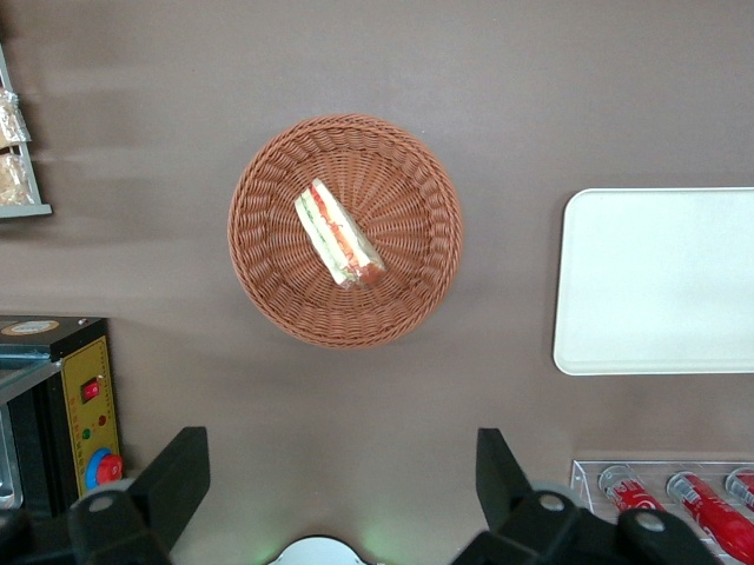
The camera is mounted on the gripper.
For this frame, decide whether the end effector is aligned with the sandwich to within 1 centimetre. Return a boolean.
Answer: false
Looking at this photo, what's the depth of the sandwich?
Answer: 51.3 centimetres
